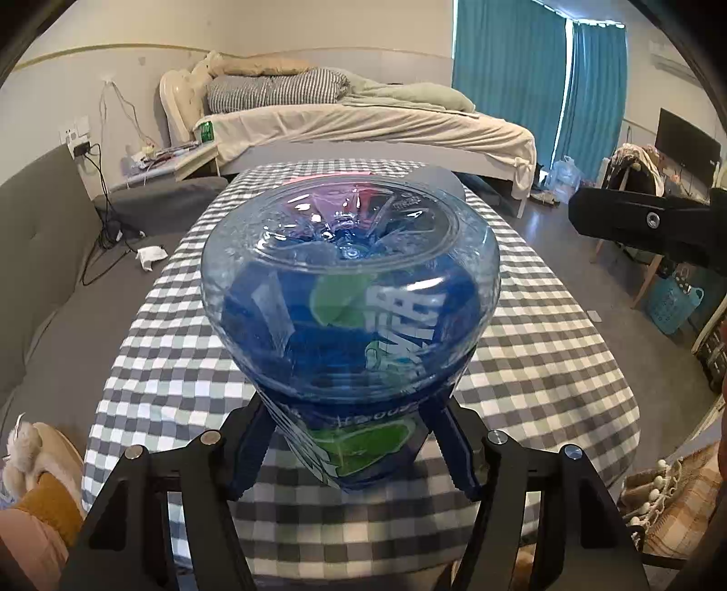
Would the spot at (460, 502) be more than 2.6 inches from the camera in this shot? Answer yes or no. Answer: yes
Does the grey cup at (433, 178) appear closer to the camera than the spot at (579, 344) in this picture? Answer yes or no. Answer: no
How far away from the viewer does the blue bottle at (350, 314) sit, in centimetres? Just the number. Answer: 4.5
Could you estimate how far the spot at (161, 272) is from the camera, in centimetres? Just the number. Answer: 22.6
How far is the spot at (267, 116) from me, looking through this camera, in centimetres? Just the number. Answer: 113.0
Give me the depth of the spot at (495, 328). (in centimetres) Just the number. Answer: 17.9
